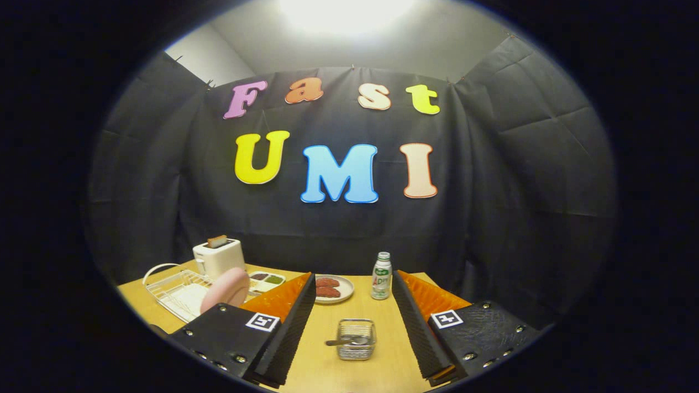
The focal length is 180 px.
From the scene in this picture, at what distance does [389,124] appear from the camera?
2.781 feet

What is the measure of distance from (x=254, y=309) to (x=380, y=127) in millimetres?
930

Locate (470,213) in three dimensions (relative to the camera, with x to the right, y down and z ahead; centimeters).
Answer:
(63.6, 9.8, 79.7)

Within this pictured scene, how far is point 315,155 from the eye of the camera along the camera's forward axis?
84.5 centimetres

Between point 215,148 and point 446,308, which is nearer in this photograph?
point 446,308

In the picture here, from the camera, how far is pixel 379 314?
431 mm

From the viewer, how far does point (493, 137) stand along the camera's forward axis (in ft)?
2.14

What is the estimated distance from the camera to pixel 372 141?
0.84 metres

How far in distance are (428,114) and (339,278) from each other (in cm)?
105.6

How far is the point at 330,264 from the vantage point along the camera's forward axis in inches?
31.76

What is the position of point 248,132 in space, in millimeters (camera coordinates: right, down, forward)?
(-572, -422, 856)

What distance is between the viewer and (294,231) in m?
0.82

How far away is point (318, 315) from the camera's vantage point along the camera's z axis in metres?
0.42

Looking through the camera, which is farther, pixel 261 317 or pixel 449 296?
pixel 449 296

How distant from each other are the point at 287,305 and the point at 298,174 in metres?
0.81

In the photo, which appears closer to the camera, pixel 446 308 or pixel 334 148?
pixel 446 308

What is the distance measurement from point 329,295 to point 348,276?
24.3 cm

